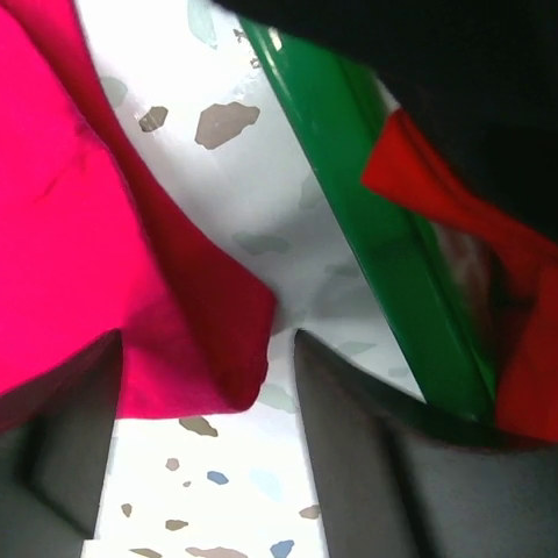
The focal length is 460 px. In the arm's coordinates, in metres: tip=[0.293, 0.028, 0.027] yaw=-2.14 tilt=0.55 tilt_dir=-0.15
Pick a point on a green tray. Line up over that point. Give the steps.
Green tray: pixel (333, 104)
Spot straight below the gripper: (207, 341)
Offset right in the image ≈ 0.034 m
Offset up in the image ≈ 0.073 m
Image right, in the arm's axes = (cos(yaw), sin(yaw)) = (cos(-2.14), sin(-2.14)) = (-0.539, -0.842)
Image up, in the arm's axes = (-sin(yaw), cos(yaw)) = (0.842, -0.539)
Move = offset right × image right + offset up × image up = 0.034 × (-0.539, -0.842) + 0.073 × (0.842, -0.539) = (0.043, -0.068) m
Target = tip + move = (0.293, 0.028) + (0.043, -0.068) = (0.336, -0.040) m
Distance to move = √(0.043² + (-0.068)²) = 0.080 m
Lined up before the move (within 0.02 m)? 0.080 ≥ 0.02, so no
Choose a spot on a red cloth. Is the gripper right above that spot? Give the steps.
Red cloth: pixel (534, 326)
Spot straight below the gripper: (207, 341)
Offset right in the image ≈ 0.068 m
Offset up in the image ≈ 0.040 m
Image right, in the arm's axes = (cos(yaw), sin(yaw)) = (cos(-2.14), sin(-2.14)) = (-0.539, -0.842)
Image up, in the arm's axes = (-sin(yaw), cos(yaw)) = (0.842, -0.539)
Move = offset right × image right + offset up × image up = 0.068 × (-0.539, -0.842) + 0.040 × (0.842, -0.539) = (-0.003, -0.079) m
Target = tip + move = (0.293, 0.028) + (-0.003, -0.079) = (0.290, -0.051) m
Distance to move = √((-0.003)² + (-0.079)²) = 0.079 m
Lined up (within 0.02 m)? 0.079 ≥ 0.02, so no
